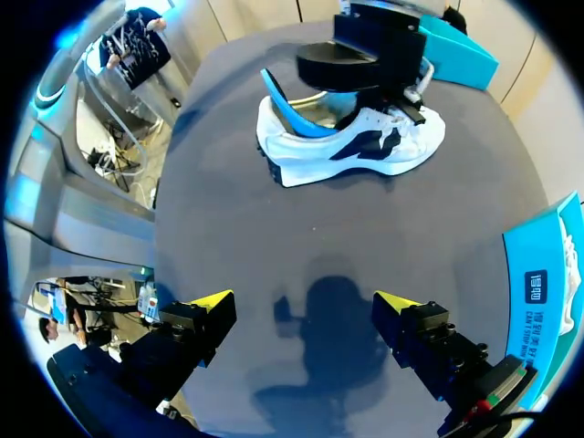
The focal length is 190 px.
1. camera to point column 334, row 371 distance pls
(a) 9 centimetres (b) 4 centimetres (c) 2 centimetres (d) 20 centimetres
(d) 20 centimetres
2. What's the depth of point column 353, row 228 in this frame?
(a) 7 centimetres (b) 25 centimetres (c) 13 centimetres (d) 4 centimetres
(b) 25 centimetres
3. Straight-line distance, point column 451, row 126 to point column 422, row 215?
(a) 23 centimetres (b) 42 centimetres
(a) 23 centimetres
4. Give me the range from the camera to point column 371, row 129.
(a) 11 centimetres (b) 34 centimetres (c) 6 centimetres (d) 19 centimetres
(d) 19 centimetres
5. Find the depth of point column 380, row 199.
(a) 16 centimetres (b) 60 centimetres (c) 25 centimetres (d) 39 centimetres
(c) 25 centimetres
6. Point column 422, row 215 — depth?
(a) 45 centimetres (b) 24 centimetres (c) 87 centimetres (d) 12 centimetres
(b) 24 centimetres
7. Along the viewing direction, how far away is point column 202, row 121?
(a) 67 centimetres (b) 35 centimetres
(b) 35 centimetres
